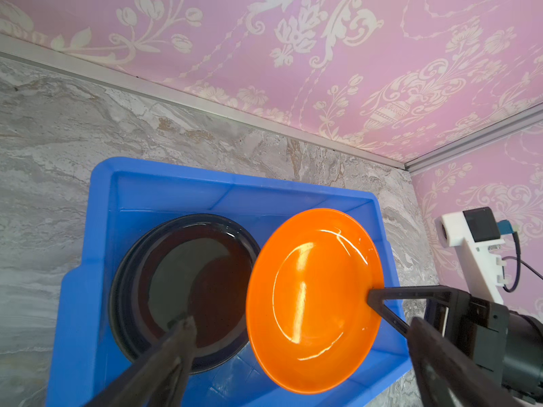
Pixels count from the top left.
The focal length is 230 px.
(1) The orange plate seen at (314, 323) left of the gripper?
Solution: no
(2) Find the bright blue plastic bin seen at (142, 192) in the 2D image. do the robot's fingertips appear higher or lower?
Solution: lower
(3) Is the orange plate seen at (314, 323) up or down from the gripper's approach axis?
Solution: down
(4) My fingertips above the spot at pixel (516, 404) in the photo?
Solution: yes
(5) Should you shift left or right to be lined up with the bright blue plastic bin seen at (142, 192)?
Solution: left
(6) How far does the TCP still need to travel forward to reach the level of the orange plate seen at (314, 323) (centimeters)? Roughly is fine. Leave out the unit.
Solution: 9
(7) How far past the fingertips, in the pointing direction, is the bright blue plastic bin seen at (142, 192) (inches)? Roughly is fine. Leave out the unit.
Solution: 5
